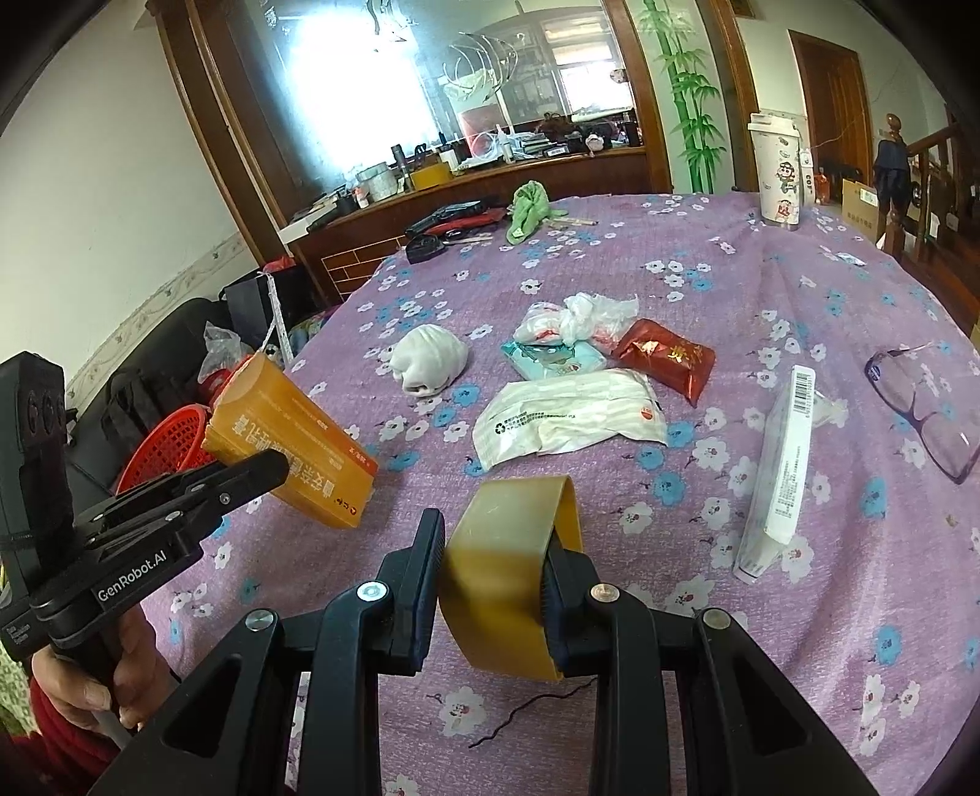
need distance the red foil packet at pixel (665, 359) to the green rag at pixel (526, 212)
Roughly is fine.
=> 44 centimetres
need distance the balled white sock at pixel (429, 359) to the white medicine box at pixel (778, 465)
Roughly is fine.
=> 24 centimetres
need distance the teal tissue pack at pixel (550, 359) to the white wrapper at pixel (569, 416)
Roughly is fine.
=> 6 centimetres
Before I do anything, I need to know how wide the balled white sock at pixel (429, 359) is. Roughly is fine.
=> 6 centimetres
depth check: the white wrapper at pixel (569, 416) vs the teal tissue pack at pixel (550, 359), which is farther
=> the teal tissue pack
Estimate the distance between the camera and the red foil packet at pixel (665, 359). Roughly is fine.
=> 23 centimetres
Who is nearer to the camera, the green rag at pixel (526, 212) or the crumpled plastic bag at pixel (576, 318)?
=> the crumpled plastic bag
